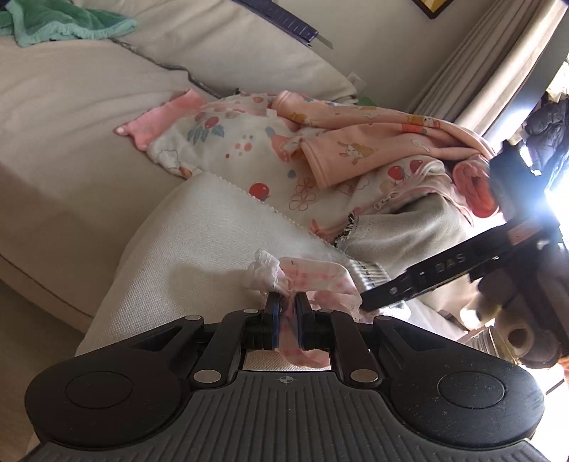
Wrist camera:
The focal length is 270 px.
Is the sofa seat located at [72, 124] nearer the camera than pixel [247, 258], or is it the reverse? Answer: pixel [247, 258]
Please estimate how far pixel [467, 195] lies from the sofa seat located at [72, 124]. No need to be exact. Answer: 53 cm
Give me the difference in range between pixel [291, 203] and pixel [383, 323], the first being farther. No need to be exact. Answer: 26 cm
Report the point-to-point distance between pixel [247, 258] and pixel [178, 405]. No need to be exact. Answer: 15 cm
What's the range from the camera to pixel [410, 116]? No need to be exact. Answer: 35 cm
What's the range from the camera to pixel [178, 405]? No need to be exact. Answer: 5 cm
